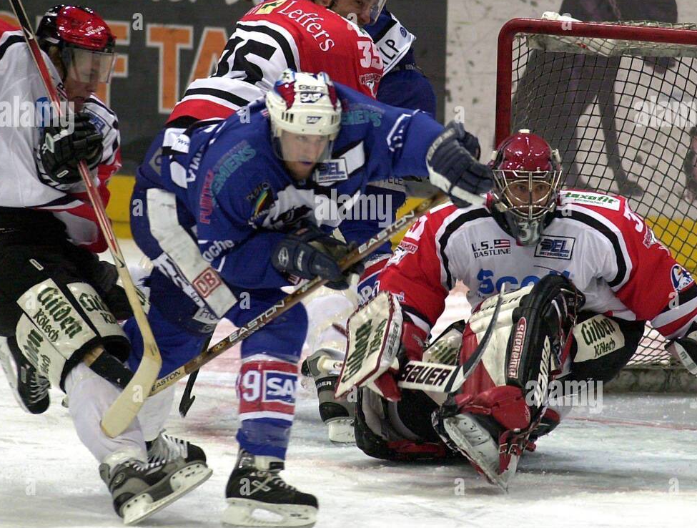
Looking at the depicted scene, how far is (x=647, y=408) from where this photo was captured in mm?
9112

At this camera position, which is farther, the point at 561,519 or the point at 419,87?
the point at 419,87

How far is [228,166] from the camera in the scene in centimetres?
610

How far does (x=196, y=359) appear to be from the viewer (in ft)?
21.7

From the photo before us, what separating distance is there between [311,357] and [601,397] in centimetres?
110

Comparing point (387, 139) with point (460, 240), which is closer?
point (387, 139)

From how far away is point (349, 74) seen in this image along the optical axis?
7633mm

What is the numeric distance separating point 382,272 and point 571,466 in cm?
75

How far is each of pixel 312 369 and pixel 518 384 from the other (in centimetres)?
198

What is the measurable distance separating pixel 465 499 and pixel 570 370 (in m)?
0.79

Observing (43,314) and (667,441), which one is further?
(667,441)

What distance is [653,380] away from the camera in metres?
9.47

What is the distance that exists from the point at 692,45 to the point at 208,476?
3181 mm

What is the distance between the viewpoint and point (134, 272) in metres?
7.77

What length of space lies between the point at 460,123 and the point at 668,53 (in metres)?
3.20

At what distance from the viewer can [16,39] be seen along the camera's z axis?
723cm

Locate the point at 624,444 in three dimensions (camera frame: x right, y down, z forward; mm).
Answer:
(769, 503, 8136)

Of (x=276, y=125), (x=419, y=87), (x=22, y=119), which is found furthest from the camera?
(x=419, y=87)

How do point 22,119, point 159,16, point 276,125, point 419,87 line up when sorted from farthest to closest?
1. point 159,16
2. point 419,87
3. point 22,119
4. point 276,125

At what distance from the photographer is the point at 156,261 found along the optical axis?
700cm

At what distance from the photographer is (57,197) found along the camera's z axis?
285 inches

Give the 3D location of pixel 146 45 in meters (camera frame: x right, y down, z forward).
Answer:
(-0.98, -1.06, 14.12)

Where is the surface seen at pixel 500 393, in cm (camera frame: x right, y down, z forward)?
(35, 30, 681)
